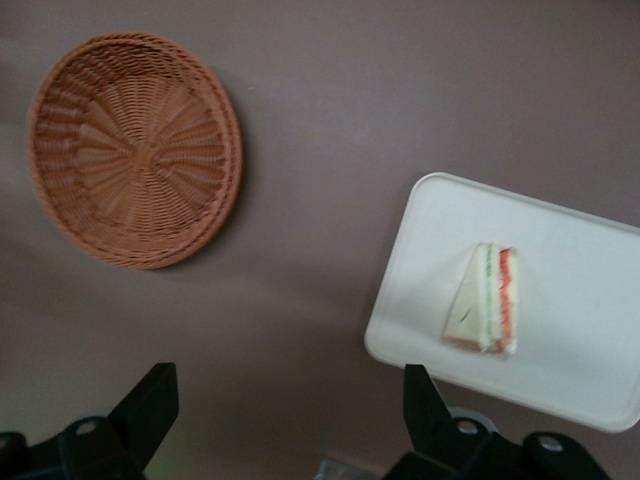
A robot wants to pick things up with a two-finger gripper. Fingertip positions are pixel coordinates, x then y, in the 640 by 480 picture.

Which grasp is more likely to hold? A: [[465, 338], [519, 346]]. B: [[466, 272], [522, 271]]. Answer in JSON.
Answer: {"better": "A", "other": "slips"}

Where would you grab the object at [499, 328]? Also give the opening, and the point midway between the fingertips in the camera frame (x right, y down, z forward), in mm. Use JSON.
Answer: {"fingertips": [[466, 341], [520, 346]], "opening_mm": 66, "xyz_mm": [218, 126, 493]}

